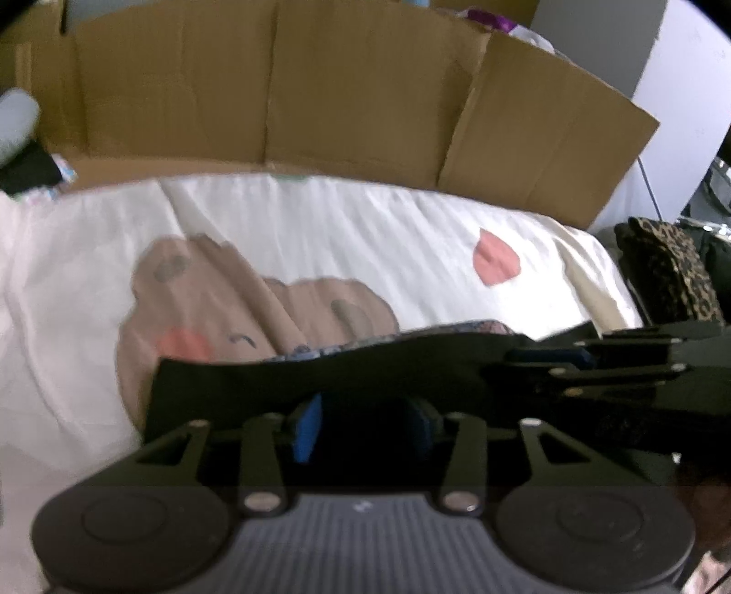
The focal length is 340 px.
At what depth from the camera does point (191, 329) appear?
0.621 feet

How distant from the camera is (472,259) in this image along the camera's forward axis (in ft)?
0.955

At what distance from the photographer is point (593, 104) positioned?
242mm

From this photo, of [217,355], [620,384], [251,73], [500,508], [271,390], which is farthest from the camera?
[251,73]

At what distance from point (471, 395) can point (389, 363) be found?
44 millimetres

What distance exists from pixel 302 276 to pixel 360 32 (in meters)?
0.261

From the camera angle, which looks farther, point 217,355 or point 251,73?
point 251,73

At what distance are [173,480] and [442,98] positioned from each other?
1.233ft

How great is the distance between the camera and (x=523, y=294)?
277mm

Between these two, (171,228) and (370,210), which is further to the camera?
(370,210)

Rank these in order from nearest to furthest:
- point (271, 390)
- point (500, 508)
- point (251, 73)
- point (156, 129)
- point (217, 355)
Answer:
point (500, 508) → point (271, 390) → point (217, 355) → point (251, 73) → point (156, 129)

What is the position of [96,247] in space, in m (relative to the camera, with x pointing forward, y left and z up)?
(0.208, 0.220, 0.060)

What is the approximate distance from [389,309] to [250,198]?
16.9cm

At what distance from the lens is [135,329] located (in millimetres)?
180

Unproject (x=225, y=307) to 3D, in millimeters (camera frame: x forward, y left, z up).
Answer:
(204, 89, 8)

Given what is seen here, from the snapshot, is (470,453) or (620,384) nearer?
(470,453)

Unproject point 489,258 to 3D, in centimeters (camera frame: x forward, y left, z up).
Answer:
(29.5, -11.8, 5.8)

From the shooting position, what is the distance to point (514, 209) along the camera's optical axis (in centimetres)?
38.2

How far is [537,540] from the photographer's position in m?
0.044

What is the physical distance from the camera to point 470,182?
364 mm

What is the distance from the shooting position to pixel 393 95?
296 mm

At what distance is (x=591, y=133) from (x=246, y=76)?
0.394m

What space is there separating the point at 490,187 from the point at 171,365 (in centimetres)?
37.9
